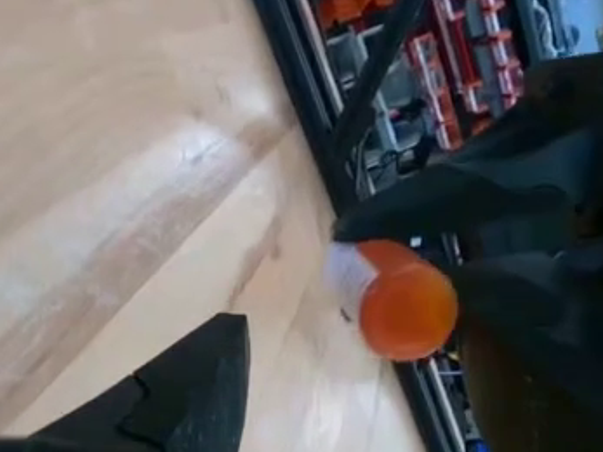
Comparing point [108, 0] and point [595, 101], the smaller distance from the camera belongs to point [595, 101].
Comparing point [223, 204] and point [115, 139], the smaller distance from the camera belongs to point [115, 139].
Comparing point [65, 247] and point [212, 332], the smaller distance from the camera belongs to point [212, 332].
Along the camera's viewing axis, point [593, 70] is 12.6 cm out.
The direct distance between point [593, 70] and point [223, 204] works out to 22.1 cm.
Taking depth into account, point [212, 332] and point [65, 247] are 12.7 cm apart.
